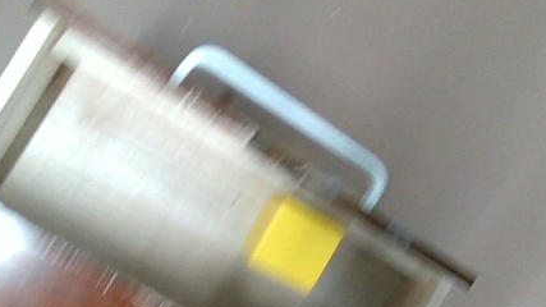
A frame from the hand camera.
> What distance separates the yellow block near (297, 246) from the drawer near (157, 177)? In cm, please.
The distance is about 11.4 cm.
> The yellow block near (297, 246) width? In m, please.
Approximately 0.058 m.
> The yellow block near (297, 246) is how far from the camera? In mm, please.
It's roughly 347 mm from the lens.
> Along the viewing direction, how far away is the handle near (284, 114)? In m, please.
0.484 m from the camera.
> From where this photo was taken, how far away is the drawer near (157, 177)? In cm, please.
That's 36.4 cm.
